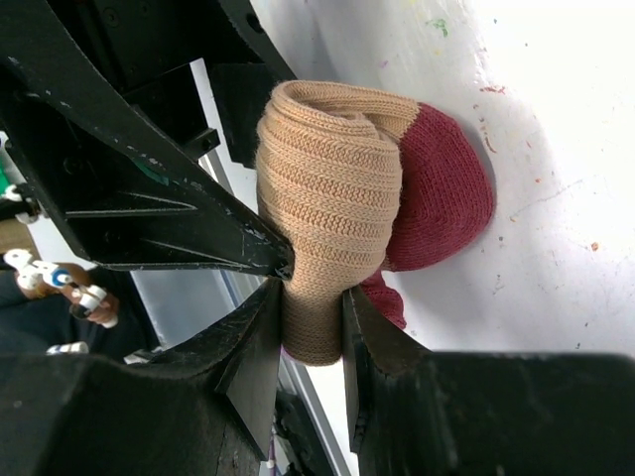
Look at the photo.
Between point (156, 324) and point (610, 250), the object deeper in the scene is point (156, 324).
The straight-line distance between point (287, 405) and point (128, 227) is 26.4 centimetres.
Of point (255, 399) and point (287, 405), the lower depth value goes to point (255, 399).
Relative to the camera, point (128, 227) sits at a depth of 14.8 centimetres.
